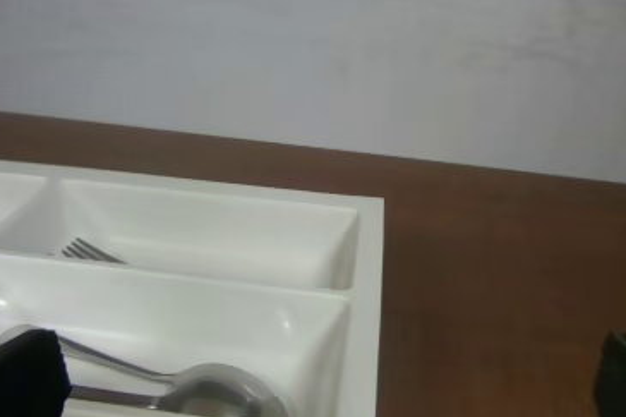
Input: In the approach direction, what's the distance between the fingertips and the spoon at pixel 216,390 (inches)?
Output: Still 6 in.
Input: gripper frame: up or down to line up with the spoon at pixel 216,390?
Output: Shift down.
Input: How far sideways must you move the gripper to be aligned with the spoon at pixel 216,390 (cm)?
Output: Approximately 6 cm to the left.
